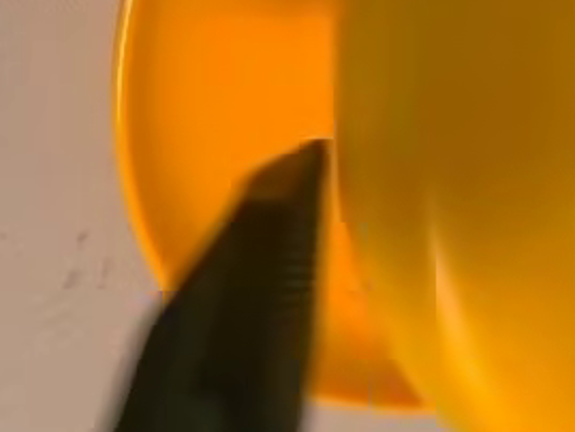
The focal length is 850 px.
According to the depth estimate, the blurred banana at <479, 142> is 10.4 centimeters from the camera.
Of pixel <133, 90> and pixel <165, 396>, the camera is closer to pixel <165, 396>.
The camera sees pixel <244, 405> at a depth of 8.6 centimeters.
